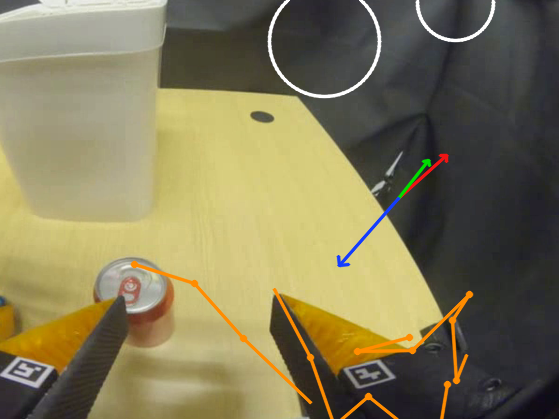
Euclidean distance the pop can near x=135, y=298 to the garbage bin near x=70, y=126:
197 mm
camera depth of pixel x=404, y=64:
659 mm
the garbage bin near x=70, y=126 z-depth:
225 mm
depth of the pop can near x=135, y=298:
189 mm
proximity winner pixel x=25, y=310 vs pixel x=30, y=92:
pixel x=30, y=92
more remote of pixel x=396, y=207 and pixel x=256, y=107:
pixel x=396, y=207
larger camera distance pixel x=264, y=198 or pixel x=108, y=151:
pixel x=264, y=198
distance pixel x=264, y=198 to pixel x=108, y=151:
242 mm
